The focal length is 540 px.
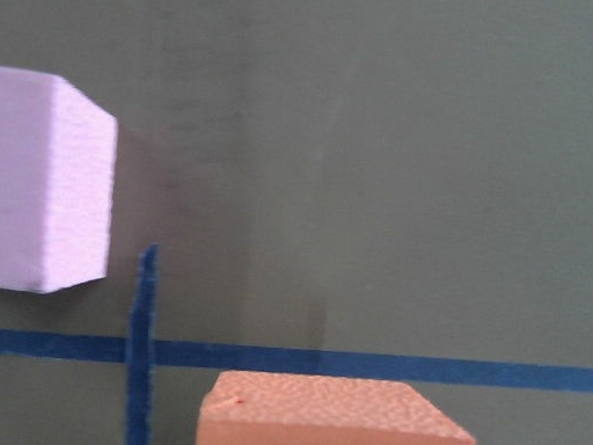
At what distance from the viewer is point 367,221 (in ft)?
0.69

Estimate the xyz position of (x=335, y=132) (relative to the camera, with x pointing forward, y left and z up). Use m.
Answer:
(0.211, -0.015, 0.035)

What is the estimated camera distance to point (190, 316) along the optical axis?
205 mm

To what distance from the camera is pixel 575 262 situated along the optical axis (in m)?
0.22

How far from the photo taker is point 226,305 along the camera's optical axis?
8.12 inches

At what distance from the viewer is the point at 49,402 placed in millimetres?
200

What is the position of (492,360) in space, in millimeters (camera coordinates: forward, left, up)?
(214, -77, -54)

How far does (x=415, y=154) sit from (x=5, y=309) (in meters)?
0.17

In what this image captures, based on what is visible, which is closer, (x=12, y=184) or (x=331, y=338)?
(x=12, y=184)

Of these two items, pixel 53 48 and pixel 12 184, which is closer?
pixel 12 184

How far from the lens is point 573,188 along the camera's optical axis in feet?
0.72

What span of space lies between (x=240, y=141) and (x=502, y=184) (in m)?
0.10

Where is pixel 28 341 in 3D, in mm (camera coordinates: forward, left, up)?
(200, 102, -45)

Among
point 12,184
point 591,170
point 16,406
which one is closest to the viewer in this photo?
point 12,184

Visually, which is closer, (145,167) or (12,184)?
(12,184)

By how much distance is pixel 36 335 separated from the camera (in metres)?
0.20

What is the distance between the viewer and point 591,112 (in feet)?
0.72

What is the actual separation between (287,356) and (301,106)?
0.10 m

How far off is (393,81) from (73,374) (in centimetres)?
16.7

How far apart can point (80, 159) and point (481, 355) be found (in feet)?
0.54

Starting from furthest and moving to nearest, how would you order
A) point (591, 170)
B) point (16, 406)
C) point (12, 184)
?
point (591, 170) > point (16, 406) > point (12, 184)

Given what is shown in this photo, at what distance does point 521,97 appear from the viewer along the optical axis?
0.22 m

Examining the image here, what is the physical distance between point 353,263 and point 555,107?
0.10 m
